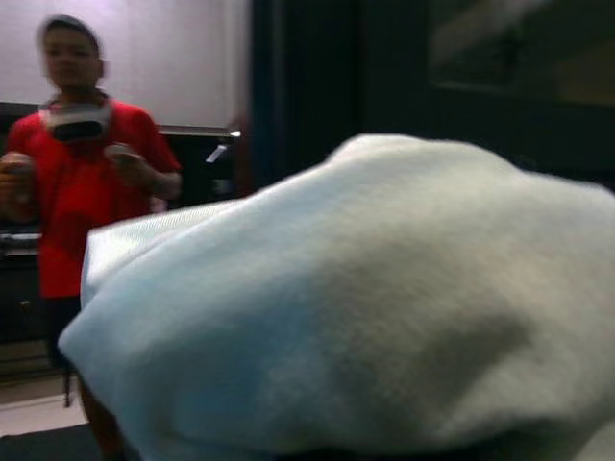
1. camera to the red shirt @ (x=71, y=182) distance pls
0.998 m.
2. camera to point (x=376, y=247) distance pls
0.061 m.
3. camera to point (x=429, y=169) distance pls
0.064 m.
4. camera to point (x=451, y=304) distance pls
0.058 m.
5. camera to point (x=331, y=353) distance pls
0.064 m.
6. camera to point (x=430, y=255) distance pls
0.060 m.
